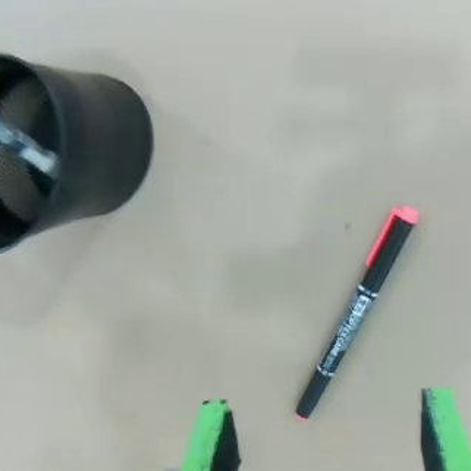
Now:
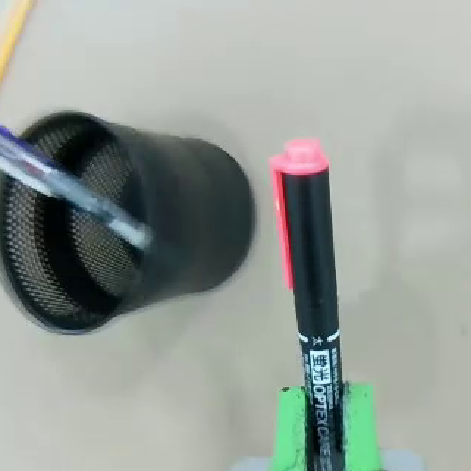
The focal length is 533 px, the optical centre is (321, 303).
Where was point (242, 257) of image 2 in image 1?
[142, 179]
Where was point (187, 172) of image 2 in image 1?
[91, 101]
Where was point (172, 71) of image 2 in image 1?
[75, 14]
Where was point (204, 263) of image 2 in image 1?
[109, 184]
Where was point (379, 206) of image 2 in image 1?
[266, 125]
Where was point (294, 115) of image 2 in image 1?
[187, 48]
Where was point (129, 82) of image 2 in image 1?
[35, 28]
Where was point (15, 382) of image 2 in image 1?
out of view
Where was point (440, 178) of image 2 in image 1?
[322, 98]
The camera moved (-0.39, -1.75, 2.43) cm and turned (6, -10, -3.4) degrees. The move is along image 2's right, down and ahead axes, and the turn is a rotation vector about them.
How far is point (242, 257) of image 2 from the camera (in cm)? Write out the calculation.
In image 1: (142, 179)
Lens distortion: too large to triangulate
Depth by eye ≈ 26.2 cm
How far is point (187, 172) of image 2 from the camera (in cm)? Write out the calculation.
In image 1: (91, 101)
Lens distortion: too large to triangulate
Depth by eye ≈ 20.0 cm
